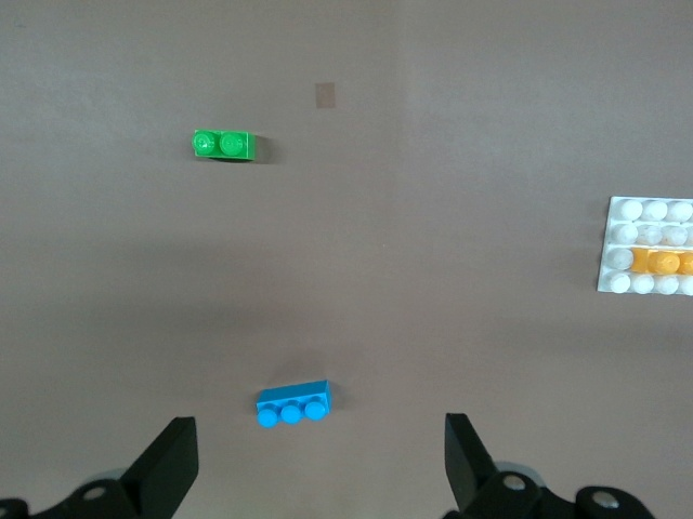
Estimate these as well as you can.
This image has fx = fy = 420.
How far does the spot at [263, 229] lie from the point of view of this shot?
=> 0.547 m
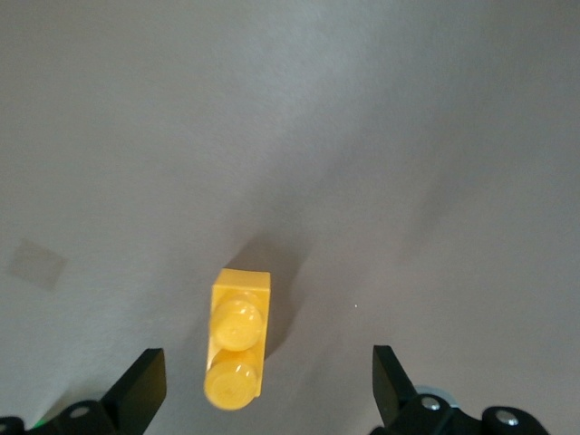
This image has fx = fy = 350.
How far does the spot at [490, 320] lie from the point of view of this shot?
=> 0.235 m
